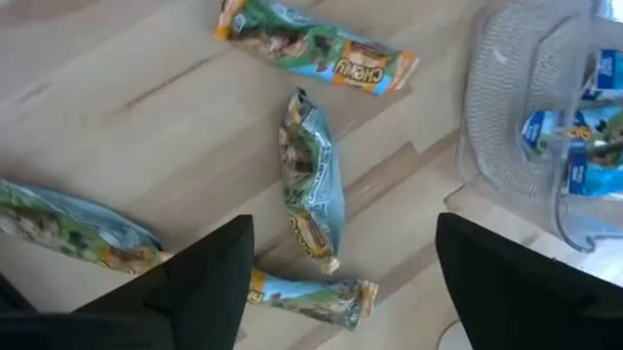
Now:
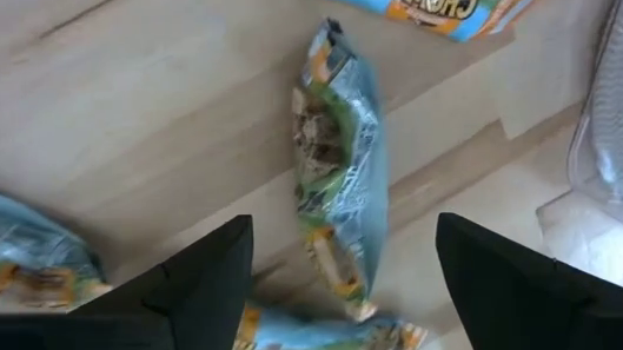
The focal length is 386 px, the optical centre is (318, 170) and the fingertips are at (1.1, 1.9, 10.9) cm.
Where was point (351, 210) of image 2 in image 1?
[320, 203]
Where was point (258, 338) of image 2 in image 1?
[265, 290]
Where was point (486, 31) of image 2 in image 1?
[393, 88]
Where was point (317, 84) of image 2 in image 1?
[294, 125]
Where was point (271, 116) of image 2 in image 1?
[266, 146]
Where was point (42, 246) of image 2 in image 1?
[125, 236]
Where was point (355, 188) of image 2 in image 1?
[321, 188]
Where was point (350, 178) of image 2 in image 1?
[317, 181]
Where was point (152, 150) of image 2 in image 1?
[192, 171]
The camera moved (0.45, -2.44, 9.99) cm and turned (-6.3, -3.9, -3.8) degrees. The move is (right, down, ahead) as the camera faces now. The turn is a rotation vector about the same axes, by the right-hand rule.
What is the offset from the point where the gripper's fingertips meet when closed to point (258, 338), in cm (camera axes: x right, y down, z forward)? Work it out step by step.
In image 1: (265, 290)
Lens distortion: small
Without the rotation = (265, 290) rotated by (6.3, 3.9, 3.8) degrees = (286, 241)
Shift in y = 241 - 338 = -97 px
Pixels from centre = 241 - 170 = 71 px
Depth = (focal length * move down - pixels from centre * move ahead) / shift = (386 * (-2.44) - 71 * 9.99) / (-97) = (-941.84 - 709.29) / (-97) = -1651.13 / (-97) = 17.0 cm
Right of the camera = (x - centre x) * depth / focal length = (258 - 318) * 17.0 / 386 = -2.6 cm
Down from the camera = (y - centre y) * depth / focal length = (338 - 170) * 17.0 / 386 = 7.4 cm
Offset = (right, down, depth) - fingertips = (-2.6, 7.4, 17.0) - (1.1, 1.9, 10.9) = (-3.7, 5.5, 6.1) cm
Between the fingers? no
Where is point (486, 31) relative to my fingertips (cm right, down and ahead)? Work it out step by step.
In image 1: (393, 88)
Lens distortion: small
Without the rotation = (393, 88) rotated by (6.3, 3.9, 3.8) degrees = (430, 47)
Shift in x = 430 - 486 = -56 px
Pixels from centre = 430 - 318 = 112 px
Depth = (focal length * move right - pixels from centre * move ahead) / shift = (386 * 0.45 - 112 * 9.99) / (-56) = (173.7 - 1118.88) / (-56) = -945.18 / (-56) = 16.9 cm
Right of the camera = (x - centre x) * depth / focal length = (486 - 318) * 16.9 / 386 = 7.4 cm
Down from the camera = (y - centre y) * depth / focal length = (31 - 170) * 16.9 / 386 = -6.1 cm
Offset = (right, down, depth) - fingertips = (7.4, -6.1, 16.9) - (1.1, 1.9, 10.9) = (6.3, -8.0, 6.0) cm
Between the fingers? no
